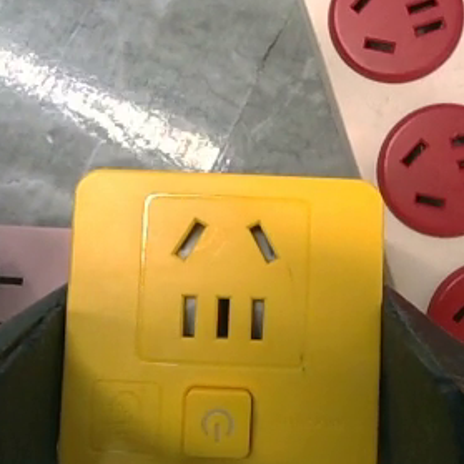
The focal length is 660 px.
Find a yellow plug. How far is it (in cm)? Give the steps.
Pixel: (225, 293)
Edge pixels: (67, 325), (380, 340)
Size in pixels = √((380 − 67)² + (340 − 325)²) = 313 px
Real size ≈ 5.8 cm
Depth = focal length × real size / size in pixels = 660 × 5.8 / 313 = 12.2 cm
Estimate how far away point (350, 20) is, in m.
0.181
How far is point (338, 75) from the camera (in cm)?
18.5
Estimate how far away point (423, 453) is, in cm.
9.4
